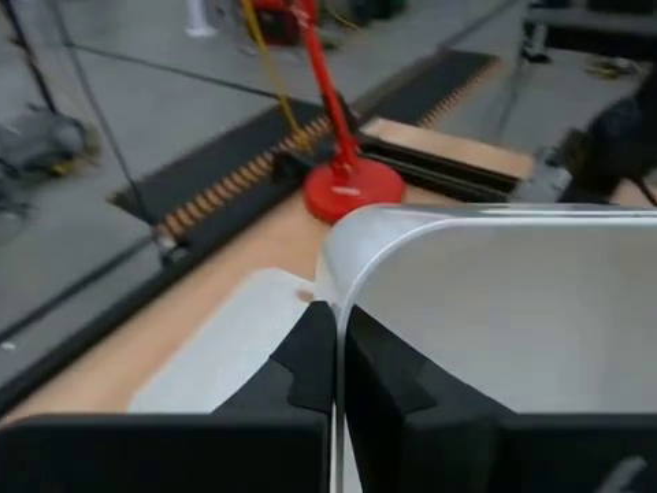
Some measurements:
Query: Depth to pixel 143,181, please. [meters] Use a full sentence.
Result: In camera coordinates, pixel 143,181 has a depth of 2.331 meters.
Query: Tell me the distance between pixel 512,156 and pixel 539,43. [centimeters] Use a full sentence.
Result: A string stretched from pixel 512,156 to pixel 539,43 would measure 39.5 centimeters.
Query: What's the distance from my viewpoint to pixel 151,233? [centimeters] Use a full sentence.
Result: From the lens, pixel 151,233 is about 199.4 centimeters away.
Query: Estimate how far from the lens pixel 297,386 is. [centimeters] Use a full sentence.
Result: Along the camera's viewing axis, pixel 297,386 is 6.5 centimeters out.
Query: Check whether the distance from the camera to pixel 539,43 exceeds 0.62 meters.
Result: yes
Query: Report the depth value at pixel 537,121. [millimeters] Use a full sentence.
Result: The depth of pixel 537,121 is 2707 millimeters.
